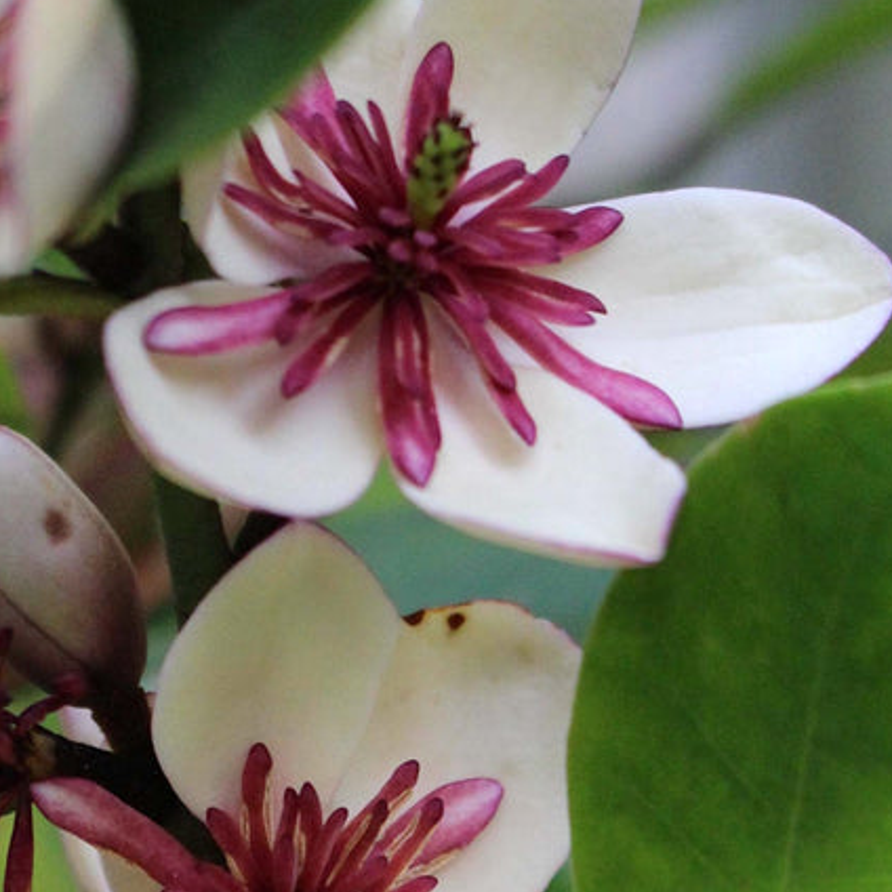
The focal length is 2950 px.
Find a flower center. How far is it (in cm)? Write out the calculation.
Pixel: (415, 266)
Endpoints: (226, 186), (676, 409)
Size in pixels = sqrt((676 - 226)^2 + (409 - 186)^2) = 502 px
Actual size: about 2.7 cm
Depth = focal length * actual size / size in pixels = 2950 * 2.7 / 502 = 15.9 cm
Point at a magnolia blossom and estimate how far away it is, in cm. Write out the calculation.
Pixel: (478, 268)
Endpoints: (112, 375), (819, 211)
Size in pixels = sqrt((819 - 112)^2 + (375 - 211)^2) = 726 px
Actual size: about 3.9 cm
Depth = focal length * actual size / size in pixels = 2950 * 3.9 / 726 = 15.8 cm
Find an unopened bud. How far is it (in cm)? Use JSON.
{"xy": [41, 564], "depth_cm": 16.2}
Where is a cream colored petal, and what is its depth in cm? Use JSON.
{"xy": [731, 299], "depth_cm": 16.0}
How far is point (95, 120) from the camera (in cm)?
13.9
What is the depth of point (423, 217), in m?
0.158
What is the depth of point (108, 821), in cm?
15.6
